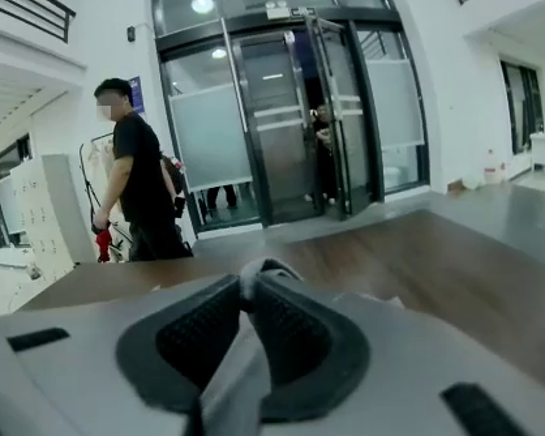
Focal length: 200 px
<question>Say whether point (245, 97) is located less than 1 m from the camera that shot this. Write 1 for yes and 0 for no.</question>
<answer>0</answer>
<question>Say whether point (360, 133) is located less than 1 m from the camera that shot this. Write 1 for yes and 0 for no.</question>
<answer>0</answer>
<question>Say whether point (97, 222) is located less than 0.4 m from the camera that shot this. Write 1 for yes and 0 for no.</question>
<answer>0</answer>
<question>Say whether point (206, 162) is located less than 4 m from the camera that shot this. Write 1 for yes and 0 for no.</question>
<answer>1</answer>
<question>Say whether point (325, 48) is located less than 0.89 m from the camera that shot this. Write 1 for yes and 0 for no.</question>
<answer>0</answer>
<question>Say whether point (78, 176) is located less than 4 m from the camera that shot this. Write 1 for yes and 0 for no.</question>
<answer>1</answer>
